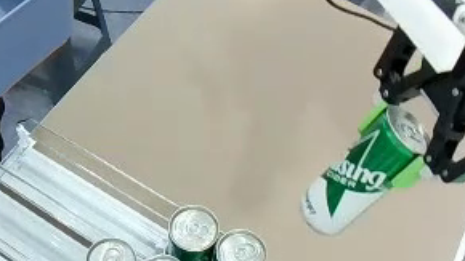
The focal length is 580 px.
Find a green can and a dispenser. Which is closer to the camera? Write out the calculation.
Green can: pixel (359, 172), depth ≈ 46.2 cm
Dispenser: pixel (5, 258), depth ≈ 70.8 cm
Comparison: 46.2 < 70.8
Closer: green can
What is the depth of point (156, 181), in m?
0.764
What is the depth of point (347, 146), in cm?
79.7
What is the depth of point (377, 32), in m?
0.901
